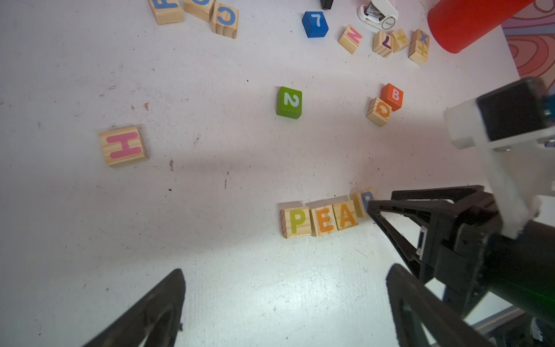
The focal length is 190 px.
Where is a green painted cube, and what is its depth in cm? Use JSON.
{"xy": [290, 97], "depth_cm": 24.1}
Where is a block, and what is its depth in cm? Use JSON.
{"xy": [124, 149], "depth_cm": 17.5}
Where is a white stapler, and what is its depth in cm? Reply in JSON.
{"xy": [378, 15], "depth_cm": 33.2}
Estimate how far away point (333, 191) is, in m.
0.251
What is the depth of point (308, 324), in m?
0.208
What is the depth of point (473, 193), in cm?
17.3
